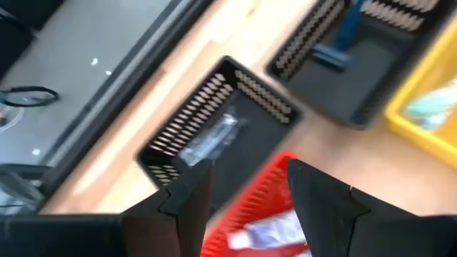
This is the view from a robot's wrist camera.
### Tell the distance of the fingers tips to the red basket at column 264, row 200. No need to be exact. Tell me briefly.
Roughly 6 inches.

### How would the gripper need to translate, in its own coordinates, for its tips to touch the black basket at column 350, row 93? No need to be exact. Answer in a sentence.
It needs 5 inches to the right, 0 inches up and 7 inches forward.

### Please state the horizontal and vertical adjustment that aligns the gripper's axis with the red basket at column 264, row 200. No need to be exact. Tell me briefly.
Go 1 inch to the right and 4 inches down.

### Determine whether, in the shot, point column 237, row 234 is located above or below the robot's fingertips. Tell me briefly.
Point column 237, row 234 appears below the robot's fingertips in the shot.

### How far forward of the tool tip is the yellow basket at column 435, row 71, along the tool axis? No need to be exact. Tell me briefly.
Roughly 5 inches ahead of the tips.

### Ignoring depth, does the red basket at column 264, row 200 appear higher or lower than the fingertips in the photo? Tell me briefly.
In the photo, the red basket at column 264, row 200 appears lower than the fingertips.

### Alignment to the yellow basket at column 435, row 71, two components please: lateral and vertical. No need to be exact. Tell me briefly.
You'd go 7 inches to the right and 1 inch up.

